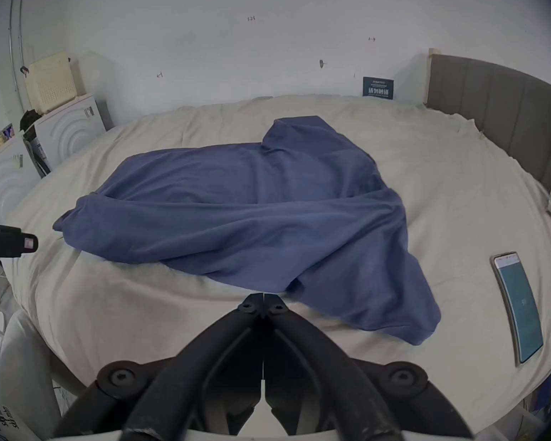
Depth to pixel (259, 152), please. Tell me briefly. In this image, the depth of pixel (259, 152) is roughly 38.4 centimetres.
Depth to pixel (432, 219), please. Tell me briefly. In this image, the depth of pixel (432, 219) is roughly 23.3 centimetres.
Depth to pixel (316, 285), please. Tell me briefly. In this image, the depth of pixel (316, 285) is roughly 17.4 centimetres.
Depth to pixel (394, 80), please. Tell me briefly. In this image, the depth of pixel (394, 80) is roughly 78.4 centimetres.
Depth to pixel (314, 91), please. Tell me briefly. In this image, the depth of pixel (314, 91) is roughly 91.9 centimetres.
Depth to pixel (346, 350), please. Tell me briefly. In this image, the depth of pixel (346, 350) is roughly 14.8 centimetres.
